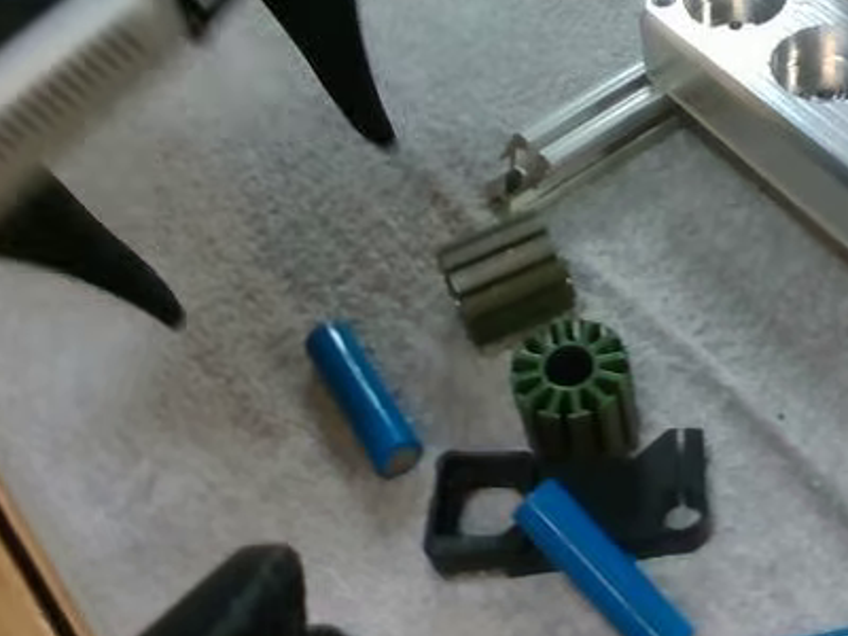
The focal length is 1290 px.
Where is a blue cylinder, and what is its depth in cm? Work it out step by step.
Pixel: (571, 541)
Opposite edges: (583, 593), (625, 554)
Apparent size = √((625 − 583)² + (593 − 554)²) = 57 px
Physical size ≈ 1.8 cm
Depth = focal length × physical size ÷ apparent size = 1290 × 1.8 ÷ 57 = 40.7 cm
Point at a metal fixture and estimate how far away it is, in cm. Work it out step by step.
Pixel: (505, 272)
Opposite edges: (453, 300), (557, 256)
Apparent size = √((557 − 453)² + (300 − 256)²) = 113 px
Physical size ≈ 4.1 cm
Depth = focal length × physical size ÷ apparent size = 1290 × 4.1 ÷ 113 = 46.8 cm
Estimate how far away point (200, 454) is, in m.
0.47
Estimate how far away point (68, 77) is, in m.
0.27
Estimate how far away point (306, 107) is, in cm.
57.5
